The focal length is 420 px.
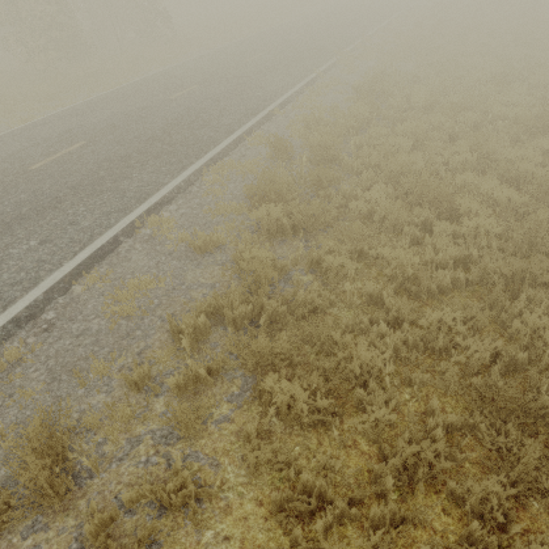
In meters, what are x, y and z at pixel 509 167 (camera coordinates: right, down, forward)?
(4.50, -2.04, 7.81)

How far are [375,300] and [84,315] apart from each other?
401cm

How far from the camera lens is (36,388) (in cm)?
494

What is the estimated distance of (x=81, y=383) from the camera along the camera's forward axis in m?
4.86

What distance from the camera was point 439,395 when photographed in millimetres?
4372

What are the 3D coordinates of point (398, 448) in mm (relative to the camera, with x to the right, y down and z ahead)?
(1122, 1569, 3570)

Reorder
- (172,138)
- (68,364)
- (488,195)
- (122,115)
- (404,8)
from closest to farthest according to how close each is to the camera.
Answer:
(68,364) → (488,195) → (172,138) → (122,115) → (404,8)

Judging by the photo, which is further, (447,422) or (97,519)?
(447,422)

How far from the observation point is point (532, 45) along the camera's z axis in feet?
52.3

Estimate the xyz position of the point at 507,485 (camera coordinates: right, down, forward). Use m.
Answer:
(1.89, 1.71, 3.11)

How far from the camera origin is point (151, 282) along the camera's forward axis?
6428mm

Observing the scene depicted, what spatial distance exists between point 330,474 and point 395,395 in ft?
3.77

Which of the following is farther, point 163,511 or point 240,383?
point 240,383

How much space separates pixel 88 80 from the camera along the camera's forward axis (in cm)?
1829

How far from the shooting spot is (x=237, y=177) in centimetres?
937

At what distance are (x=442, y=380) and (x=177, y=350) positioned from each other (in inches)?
123

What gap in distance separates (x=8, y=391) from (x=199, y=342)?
7.14 ft

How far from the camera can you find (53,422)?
13.9 ft

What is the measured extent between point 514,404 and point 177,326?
372cm

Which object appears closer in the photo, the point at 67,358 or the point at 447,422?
the point at 447,422

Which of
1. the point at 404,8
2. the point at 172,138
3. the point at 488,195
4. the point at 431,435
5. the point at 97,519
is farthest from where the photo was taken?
the point at 404,8

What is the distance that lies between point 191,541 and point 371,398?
2072mm

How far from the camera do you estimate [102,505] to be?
3.71m
